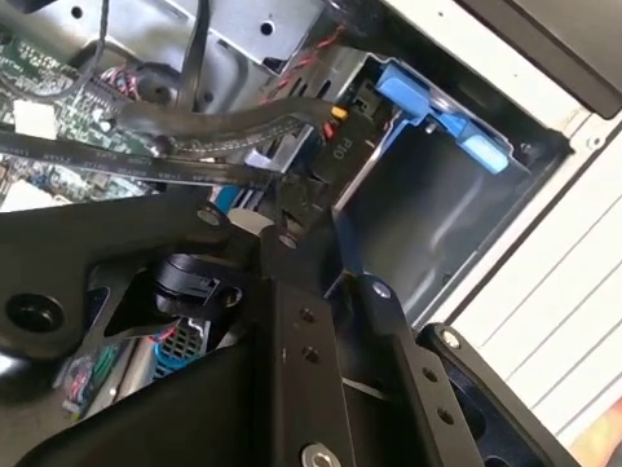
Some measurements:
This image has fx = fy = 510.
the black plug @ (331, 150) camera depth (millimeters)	158
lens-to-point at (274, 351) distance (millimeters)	80
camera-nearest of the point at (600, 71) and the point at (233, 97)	point at (600, 71)
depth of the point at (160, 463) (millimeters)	62
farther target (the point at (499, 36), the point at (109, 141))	point at (109, 141)
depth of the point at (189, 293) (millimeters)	104
